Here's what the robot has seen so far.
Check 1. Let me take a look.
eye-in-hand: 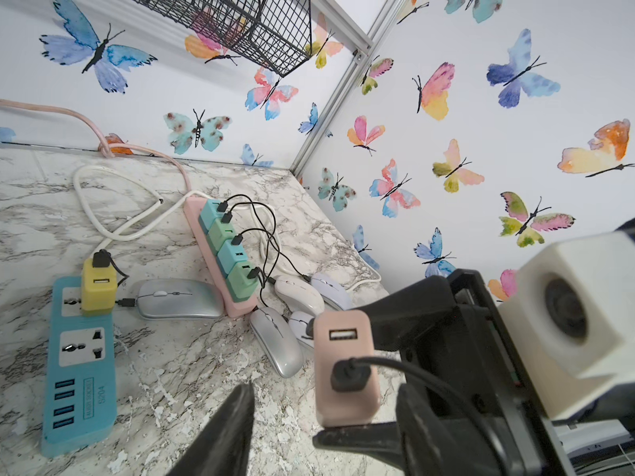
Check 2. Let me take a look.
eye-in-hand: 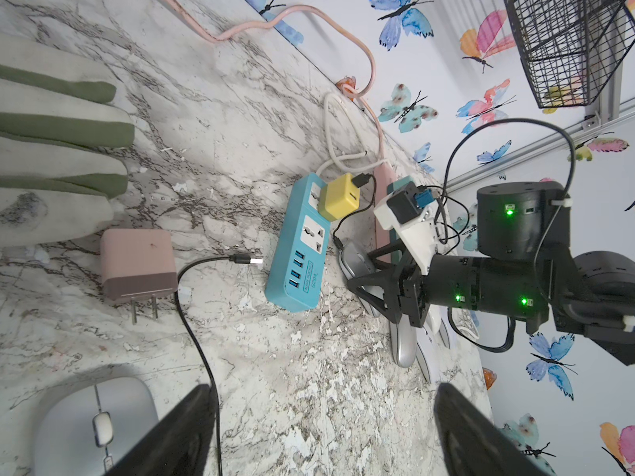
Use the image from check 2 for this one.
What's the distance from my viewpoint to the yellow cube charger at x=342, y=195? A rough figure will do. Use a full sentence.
The range from the camera to the yellow cube charger at x=342, y=195 is 302 millimetres.

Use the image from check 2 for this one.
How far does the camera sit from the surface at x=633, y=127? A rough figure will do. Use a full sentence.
The depth of the surface at x=633, y=127 is 636 millimetres.

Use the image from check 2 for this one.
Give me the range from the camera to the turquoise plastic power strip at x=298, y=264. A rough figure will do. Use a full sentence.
Seen from the camera, the turquoise plastic power strip at x=298, y=264 lies at a depth of 285 millimetres.

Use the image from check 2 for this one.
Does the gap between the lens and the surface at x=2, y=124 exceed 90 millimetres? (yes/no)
yes

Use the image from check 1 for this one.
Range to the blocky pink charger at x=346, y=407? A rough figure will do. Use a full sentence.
The camera's distance to the blocky pink charger at x=346, y=407 comes out to 106 millimetres.

